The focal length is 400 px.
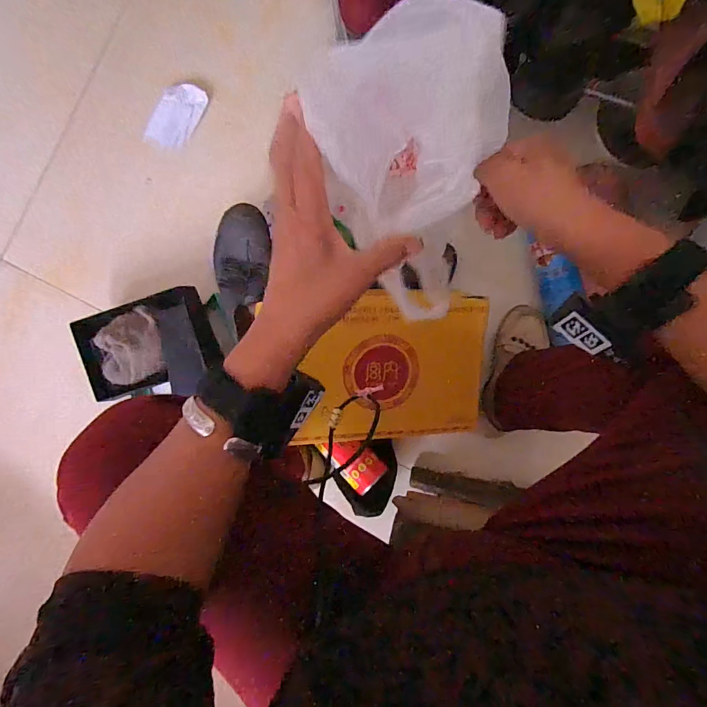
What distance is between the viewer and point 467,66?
0.260 meters

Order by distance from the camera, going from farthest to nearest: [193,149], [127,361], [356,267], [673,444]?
[193,149] > [127,361] > [673,444] > [356,267]

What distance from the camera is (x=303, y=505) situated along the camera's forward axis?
16.61 inches

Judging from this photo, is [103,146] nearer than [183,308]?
No

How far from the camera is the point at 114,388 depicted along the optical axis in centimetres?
72.9

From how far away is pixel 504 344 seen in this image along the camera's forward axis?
0.678 metres

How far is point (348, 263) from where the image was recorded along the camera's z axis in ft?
0.943

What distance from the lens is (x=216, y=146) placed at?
80.0cm

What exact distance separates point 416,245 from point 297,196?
0.305 feet

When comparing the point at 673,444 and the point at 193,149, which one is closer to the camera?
the point at 673,444

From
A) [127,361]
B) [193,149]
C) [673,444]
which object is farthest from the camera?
[193,149]

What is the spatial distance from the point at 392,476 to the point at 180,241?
0.614m

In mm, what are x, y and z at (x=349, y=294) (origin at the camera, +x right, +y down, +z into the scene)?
(-3, -43, 293)

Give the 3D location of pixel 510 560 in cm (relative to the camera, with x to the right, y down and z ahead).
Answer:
(15.9, 21.0, 41.1)

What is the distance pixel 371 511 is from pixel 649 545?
390mm

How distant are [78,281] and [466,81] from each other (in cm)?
88.8

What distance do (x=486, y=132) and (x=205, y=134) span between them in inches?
27.52

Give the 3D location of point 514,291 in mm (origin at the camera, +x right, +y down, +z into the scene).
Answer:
(272, -105, 683)

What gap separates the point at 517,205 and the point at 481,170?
0.129 ft

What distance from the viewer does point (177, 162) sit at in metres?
0.809

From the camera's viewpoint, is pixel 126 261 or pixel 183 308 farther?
pixel 126 261

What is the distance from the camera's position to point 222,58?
821mm

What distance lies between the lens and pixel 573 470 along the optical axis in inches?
15.85
